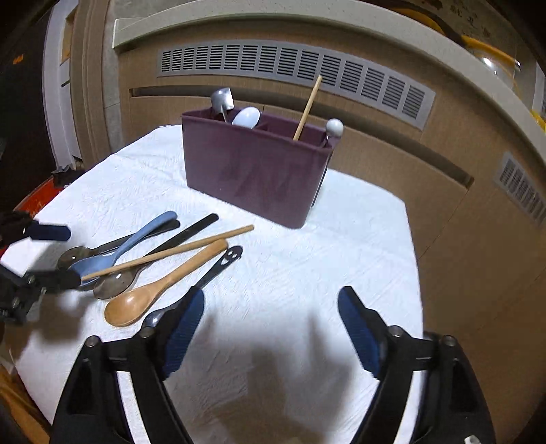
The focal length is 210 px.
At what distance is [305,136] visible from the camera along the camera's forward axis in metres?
0.24

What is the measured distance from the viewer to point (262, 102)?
0.35 metres

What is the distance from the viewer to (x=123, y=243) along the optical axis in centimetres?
18.7

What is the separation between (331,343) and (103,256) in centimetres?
24.2

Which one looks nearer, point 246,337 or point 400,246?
point 246,337

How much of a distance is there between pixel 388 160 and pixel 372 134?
0.06 meters

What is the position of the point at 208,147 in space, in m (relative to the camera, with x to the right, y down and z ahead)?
(-0.073, -0.096, 0.220)

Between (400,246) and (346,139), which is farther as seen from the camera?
(346,139)

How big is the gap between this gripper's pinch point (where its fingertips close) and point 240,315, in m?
0.06

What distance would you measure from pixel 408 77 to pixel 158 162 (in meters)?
0.45

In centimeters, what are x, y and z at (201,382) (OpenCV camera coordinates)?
(-5.2, 11.1, 12.0)

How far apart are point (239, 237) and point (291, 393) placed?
0.16m

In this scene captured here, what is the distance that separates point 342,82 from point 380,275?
0.979 feet

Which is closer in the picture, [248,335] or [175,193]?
[248,335]

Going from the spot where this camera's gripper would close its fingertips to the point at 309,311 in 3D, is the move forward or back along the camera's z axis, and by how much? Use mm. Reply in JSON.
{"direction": "forward", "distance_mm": 48}

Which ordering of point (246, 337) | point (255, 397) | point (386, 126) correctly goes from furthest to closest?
point (386, 126)
point (246, 337)
point (255, 397)

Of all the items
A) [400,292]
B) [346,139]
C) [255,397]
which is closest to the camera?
[255,397]

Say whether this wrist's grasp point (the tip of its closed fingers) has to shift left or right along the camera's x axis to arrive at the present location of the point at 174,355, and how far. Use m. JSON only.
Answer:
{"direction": "left", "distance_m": 0.040}

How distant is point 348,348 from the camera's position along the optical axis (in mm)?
154

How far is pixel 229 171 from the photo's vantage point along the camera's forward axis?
9.04 inches

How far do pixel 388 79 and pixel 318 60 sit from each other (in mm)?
117

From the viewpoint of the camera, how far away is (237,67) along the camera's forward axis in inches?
11.96

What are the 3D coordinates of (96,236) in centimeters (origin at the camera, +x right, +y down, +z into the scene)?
(-21.4, 0.5, 19.1)

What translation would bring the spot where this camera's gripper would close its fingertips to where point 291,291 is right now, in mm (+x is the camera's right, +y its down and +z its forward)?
(17, 19, 61)

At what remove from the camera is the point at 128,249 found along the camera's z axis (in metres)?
0.19

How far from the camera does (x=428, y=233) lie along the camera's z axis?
0.36 m

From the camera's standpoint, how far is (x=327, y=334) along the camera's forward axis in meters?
0.16
